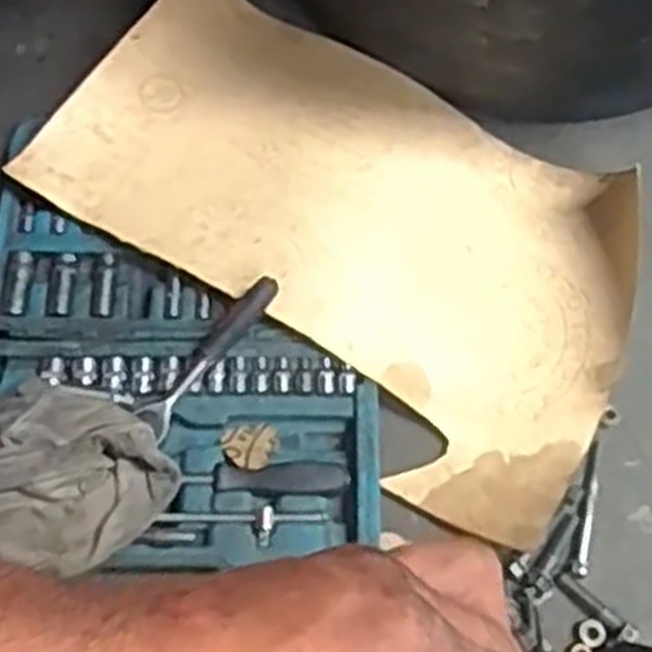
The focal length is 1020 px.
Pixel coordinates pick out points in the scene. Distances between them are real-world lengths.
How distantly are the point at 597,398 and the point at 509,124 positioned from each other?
247mm

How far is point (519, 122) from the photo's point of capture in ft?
2.721

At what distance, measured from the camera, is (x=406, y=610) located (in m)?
0.213

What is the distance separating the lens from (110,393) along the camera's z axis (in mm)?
710

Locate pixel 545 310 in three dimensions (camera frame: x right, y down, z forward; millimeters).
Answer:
(166, -12, 763)

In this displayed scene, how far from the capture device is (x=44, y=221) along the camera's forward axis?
777 mm

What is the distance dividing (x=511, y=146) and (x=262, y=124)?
207 millimetres

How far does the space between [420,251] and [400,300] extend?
4.5cm

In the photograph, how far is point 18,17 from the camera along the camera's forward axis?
89.5 cm

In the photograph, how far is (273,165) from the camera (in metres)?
0.781

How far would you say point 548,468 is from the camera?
70.4cm

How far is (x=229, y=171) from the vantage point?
775mm

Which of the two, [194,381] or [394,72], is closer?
[194,381]

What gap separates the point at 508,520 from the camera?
68.3 cm

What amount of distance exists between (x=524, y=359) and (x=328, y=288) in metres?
0.153

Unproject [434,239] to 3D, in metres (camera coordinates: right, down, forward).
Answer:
(0.083, -0.067, 0.774)

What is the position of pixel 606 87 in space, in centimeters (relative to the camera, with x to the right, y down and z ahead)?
(22.0, -18.8, 78.1)

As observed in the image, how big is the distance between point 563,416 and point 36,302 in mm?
390

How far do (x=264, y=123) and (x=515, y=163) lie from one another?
20.8cm

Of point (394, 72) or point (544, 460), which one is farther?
point (394, 72)
